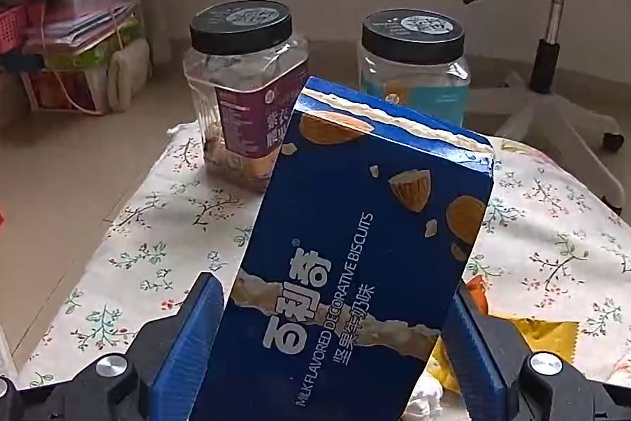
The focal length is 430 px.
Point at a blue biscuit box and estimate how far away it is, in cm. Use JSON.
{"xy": [359, 271], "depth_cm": 10.2}
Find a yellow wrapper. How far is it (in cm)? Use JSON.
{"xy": [541, 334], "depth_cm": 26.8}
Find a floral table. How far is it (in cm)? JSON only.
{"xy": [170, 229], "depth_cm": 37.9}
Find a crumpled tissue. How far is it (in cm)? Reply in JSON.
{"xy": [425, 404], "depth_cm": 22.4}
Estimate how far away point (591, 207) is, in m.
0.426
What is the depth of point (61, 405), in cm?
6.5
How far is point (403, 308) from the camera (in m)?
0.102
